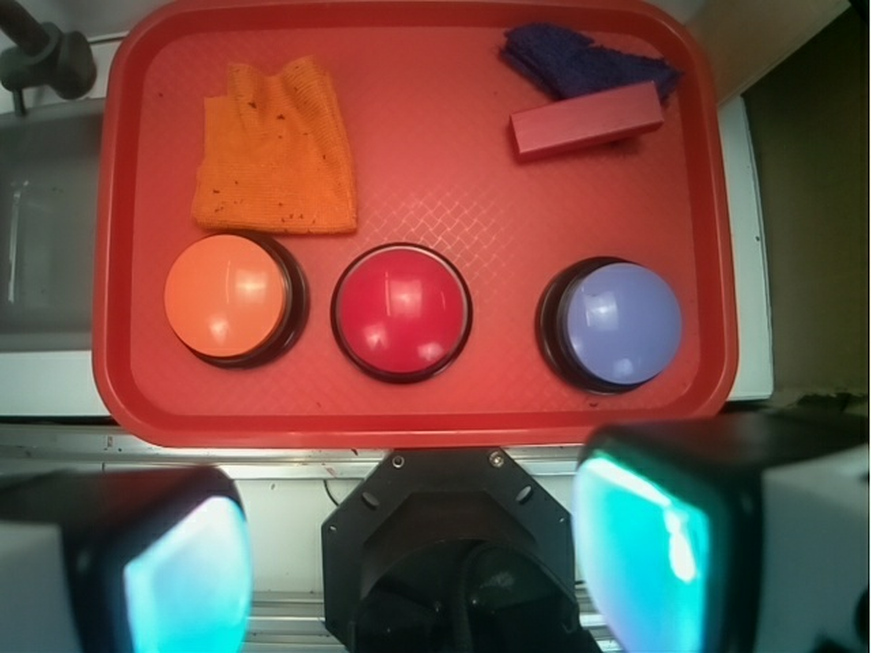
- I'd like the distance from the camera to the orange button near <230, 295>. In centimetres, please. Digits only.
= 26.1
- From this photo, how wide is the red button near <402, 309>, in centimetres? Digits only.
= 8.2
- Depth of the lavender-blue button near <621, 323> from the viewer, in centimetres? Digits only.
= 26.0
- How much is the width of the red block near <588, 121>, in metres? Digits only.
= 0.032
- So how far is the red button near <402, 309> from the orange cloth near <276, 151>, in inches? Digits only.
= 5.5
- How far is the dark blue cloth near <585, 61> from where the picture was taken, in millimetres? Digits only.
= 293
